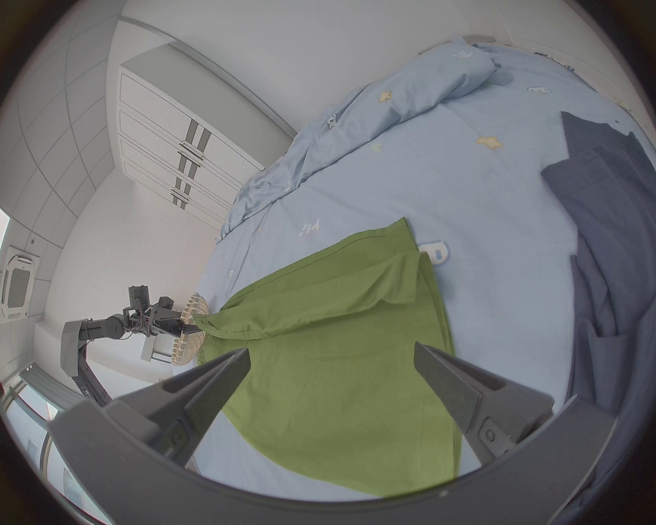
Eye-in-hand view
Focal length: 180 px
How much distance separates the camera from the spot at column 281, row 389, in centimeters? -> It's 18.2 cm away.
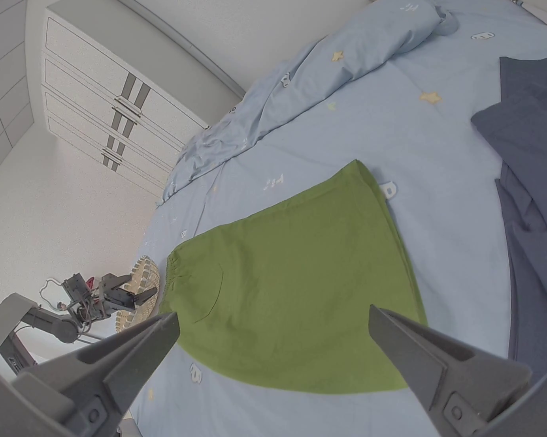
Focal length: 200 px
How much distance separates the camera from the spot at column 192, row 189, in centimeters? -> It's 85.8 cm away.
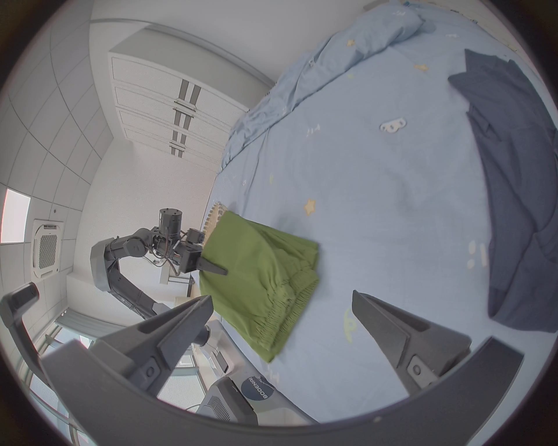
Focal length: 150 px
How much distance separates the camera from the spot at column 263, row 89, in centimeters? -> It's 121.4 cm away.
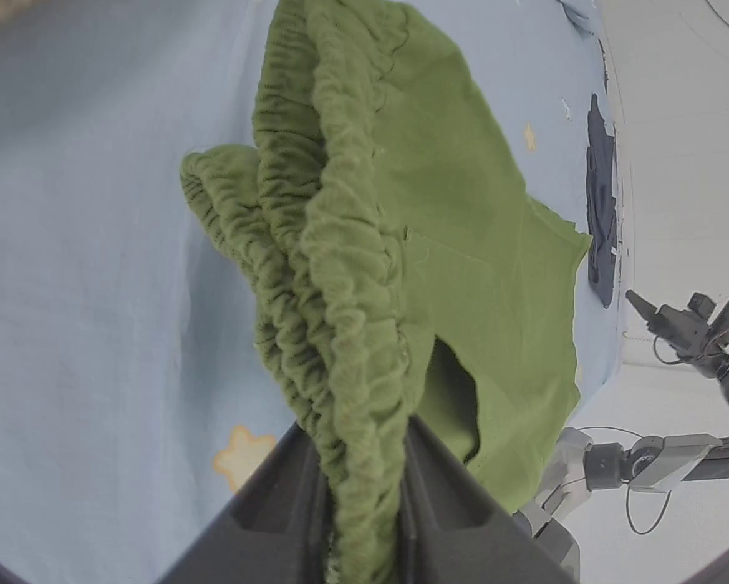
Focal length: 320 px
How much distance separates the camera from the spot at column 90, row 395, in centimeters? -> It's 10.4 cm away.
